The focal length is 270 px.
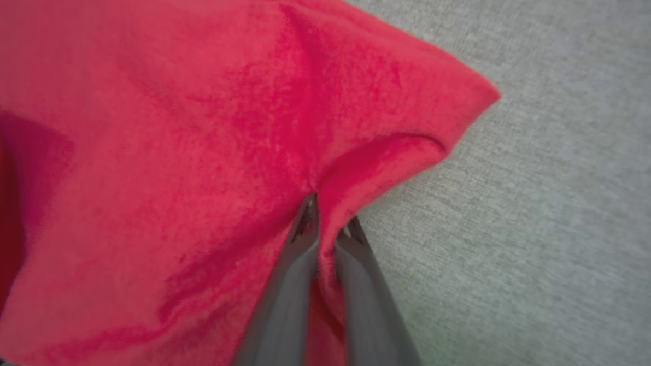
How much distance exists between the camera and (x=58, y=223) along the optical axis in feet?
0.335

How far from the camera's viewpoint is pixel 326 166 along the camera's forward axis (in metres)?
0.092

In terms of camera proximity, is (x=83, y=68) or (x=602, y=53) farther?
(x=83, y=68)

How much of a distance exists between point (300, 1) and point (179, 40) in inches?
1.93

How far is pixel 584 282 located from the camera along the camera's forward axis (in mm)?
87

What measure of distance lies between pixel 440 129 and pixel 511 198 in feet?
0.112

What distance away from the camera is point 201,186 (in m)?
0.102

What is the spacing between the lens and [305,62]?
9.4 centimetres

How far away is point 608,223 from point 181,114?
156 mm

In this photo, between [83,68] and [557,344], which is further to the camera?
[83,68]

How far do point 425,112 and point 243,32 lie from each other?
72mm

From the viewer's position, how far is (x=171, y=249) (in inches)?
4.02

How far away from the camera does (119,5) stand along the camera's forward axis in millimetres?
104

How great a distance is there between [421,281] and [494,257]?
0.026 metres

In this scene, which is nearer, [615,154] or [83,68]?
[615,154]

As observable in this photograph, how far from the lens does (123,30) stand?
10.3cm

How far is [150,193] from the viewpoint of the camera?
0.105m

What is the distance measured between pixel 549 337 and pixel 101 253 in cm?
16.8

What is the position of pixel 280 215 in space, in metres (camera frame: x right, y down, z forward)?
(-0.017, 0.012, 0.098)

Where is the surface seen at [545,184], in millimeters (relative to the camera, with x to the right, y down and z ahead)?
(72, 0, 88)

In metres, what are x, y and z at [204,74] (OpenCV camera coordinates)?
(-0.046, -0.041, 0.098)
